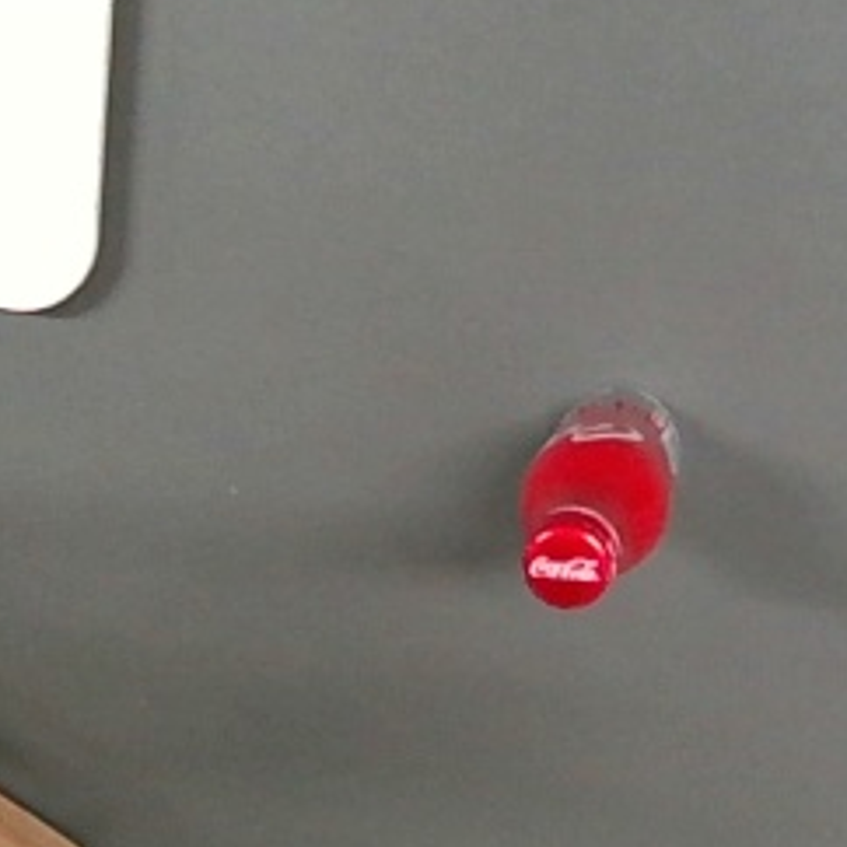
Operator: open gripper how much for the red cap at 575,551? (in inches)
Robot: 1.1 inches
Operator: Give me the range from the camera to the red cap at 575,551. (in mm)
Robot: 399 millimeters
